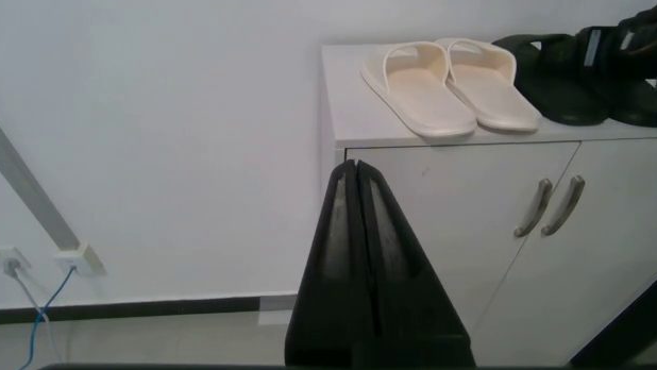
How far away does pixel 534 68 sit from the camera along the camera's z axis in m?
0.406

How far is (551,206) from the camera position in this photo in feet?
1.281

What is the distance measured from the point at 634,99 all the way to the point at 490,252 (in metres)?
0.219

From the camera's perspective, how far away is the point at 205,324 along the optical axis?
878 mm

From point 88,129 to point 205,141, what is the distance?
182 millimetres

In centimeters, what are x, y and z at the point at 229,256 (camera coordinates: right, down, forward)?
(-22.3, 16.1, 77.7)

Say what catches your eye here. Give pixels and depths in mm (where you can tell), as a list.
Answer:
- blue cable [33,331]
- white cabinet [468,204]: 374 mm
- black slippers [563,73]: 394 mm
- cream slippers [450,78]: 372 mm

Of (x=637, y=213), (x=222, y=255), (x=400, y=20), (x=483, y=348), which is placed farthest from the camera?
(x=222, y=255)

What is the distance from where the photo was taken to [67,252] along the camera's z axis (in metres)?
0.707

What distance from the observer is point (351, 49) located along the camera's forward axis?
486mm

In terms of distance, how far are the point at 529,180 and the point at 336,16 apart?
335mm

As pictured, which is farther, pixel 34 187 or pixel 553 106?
pixel 34 187

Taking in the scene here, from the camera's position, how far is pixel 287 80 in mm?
539

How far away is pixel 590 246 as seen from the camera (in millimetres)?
448

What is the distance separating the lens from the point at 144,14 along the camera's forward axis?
0.465 metres

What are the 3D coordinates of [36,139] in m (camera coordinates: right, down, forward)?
(-0.476, -0.074, 0.560)

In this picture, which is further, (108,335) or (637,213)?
(108,335)

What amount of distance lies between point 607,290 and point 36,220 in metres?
1.002
